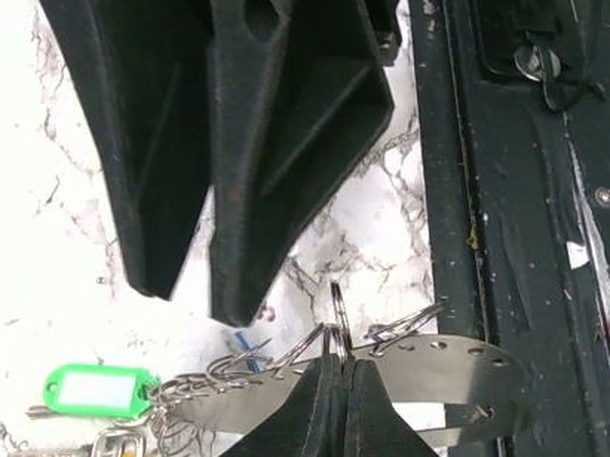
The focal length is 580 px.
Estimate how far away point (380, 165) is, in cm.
32.2
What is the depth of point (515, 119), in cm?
35.3
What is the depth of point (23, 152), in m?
0.288
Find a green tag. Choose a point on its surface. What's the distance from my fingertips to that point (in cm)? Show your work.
Where the fingertips would meet: pixel (345, 374), depth ≈ 14.9 cm
Green tag: pixel (77, 389), depth ≈ 24.3 cm
Forward = object depth - fingertip depth = 24.3 - 14.9 = 9.4 cm
Right of the fingertips ≈ -11.7 cm
Down from the fingertips ≈ 1.8 cm
Total distance = sqrt(forward^2 + right^2 + down^2) = sqrt(9.4^2 + (-11.7)^2 + 1.8^2) = 15.1 cm
